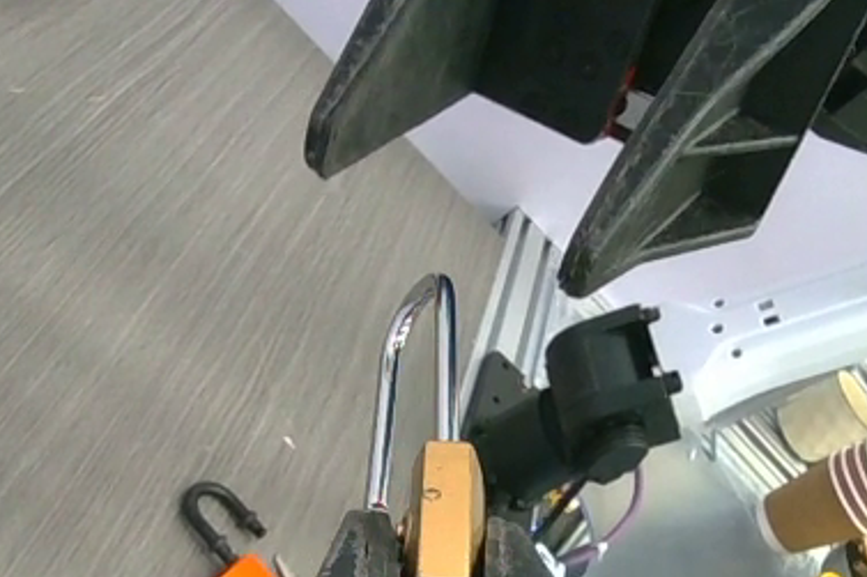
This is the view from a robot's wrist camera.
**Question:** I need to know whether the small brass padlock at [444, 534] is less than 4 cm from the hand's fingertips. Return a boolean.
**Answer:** true

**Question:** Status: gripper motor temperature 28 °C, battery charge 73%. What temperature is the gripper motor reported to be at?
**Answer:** 28 °C

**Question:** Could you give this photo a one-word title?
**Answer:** Padlocks

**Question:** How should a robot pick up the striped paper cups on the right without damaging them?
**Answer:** Grip them gently around the sides, since paper cups crush easily.

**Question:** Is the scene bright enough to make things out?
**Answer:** Yes, the scene is brightly and fairly evenly lit, though the picture is a little soft.

